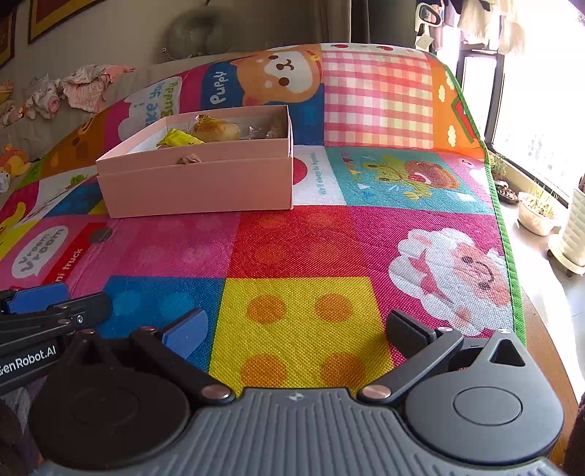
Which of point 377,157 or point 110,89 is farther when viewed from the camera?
point 110,89

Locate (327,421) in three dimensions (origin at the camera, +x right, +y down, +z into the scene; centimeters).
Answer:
(0.6, 3.5, 4.7)

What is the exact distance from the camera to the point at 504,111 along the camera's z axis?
1.73 metres

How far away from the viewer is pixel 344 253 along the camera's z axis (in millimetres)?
204

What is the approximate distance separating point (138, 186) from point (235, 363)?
195 mm

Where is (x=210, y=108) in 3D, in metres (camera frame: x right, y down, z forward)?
(-0.137, -0.218, 0.381)

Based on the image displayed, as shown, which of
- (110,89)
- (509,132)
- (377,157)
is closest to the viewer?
(377,157)

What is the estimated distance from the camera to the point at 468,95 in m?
2.23

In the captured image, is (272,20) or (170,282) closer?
(170,282)

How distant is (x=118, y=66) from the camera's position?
819mm

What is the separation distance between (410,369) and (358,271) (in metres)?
0.13

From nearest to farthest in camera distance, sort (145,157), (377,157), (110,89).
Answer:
(145,157) < (377,157) < (110,89)

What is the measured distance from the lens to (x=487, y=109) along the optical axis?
194.5cm

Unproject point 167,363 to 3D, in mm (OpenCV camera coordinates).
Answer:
(-36, 33, 65)

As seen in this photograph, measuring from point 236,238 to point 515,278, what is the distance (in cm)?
24.1

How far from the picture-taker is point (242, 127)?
14.37 inches

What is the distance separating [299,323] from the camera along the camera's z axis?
0.15 m

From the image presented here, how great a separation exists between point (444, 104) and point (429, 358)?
477 mm

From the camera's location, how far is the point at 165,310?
155 mm

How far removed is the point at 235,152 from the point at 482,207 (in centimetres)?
28.4

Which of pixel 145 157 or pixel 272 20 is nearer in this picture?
pixel 145 157

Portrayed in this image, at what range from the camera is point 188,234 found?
8.74 inches

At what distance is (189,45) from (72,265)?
115.2 centimetres
